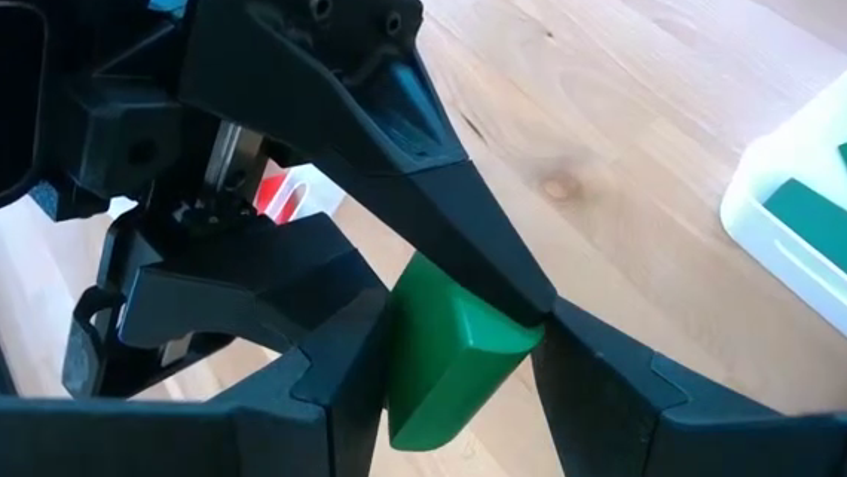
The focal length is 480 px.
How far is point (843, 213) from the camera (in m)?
0.256
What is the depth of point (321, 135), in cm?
9.4
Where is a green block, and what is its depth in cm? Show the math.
Position in the image: (443, 355)
Endpoints: (391, 443), (477, 297)
Apparent size = √((477 - 391)² + (443 - 297)²) = 169 px
Real size ≈ 3.4 cm
Distance = focal length · real size / apparent size = 480 · 3.4 / 169 = 9.7 cm
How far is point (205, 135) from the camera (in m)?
0.121
